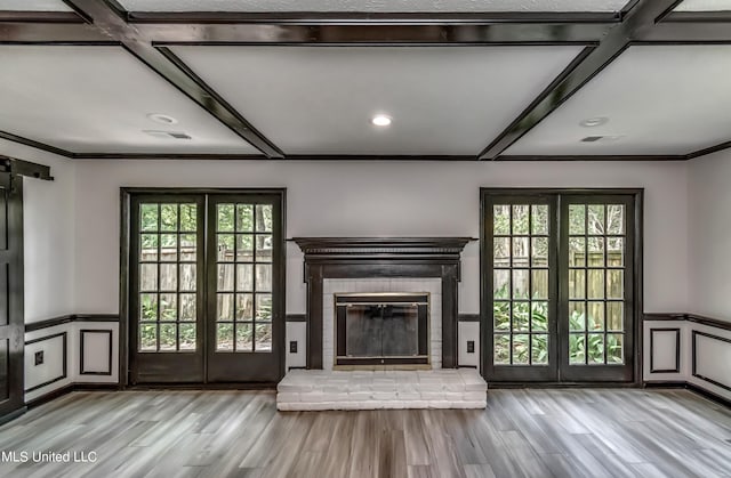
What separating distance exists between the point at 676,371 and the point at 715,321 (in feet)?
2.36

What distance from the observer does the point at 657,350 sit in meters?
4.49

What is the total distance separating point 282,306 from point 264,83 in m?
2.66

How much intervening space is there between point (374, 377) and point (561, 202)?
2.77 m

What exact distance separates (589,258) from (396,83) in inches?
132

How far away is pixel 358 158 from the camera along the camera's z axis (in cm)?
442

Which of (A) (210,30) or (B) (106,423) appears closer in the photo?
(A) (210,30)

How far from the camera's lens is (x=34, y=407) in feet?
12.9

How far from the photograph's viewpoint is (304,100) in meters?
2.71

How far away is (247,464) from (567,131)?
363 centimetres

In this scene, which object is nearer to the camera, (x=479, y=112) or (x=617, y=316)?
(x=479, y=112)

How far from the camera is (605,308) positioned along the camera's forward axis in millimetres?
4551

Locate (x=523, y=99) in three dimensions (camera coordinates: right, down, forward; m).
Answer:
(1.02, -0.90, 2.67)

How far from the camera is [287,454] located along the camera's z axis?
3053mm

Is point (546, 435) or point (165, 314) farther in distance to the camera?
point (165, 314)

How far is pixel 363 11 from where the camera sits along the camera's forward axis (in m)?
1.70

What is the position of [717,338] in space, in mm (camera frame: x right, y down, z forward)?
(3488, 984, 4086)

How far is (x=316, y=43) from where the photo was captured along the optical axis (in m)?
1.82

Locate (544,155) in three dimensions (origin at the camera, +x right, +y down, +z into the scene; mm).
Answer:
(1932, -901, 4461)

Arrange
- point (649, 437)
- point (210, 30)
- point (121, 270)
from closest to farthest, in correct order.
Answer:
point (210, 30) < point (649, 437) < point (121, 270)

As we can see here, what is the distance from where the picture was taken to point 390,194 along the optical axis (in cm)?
451

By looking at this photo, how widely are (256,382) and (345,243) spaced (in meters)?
1.81

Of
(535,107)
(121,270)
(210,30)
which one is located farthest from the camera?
(121,270)
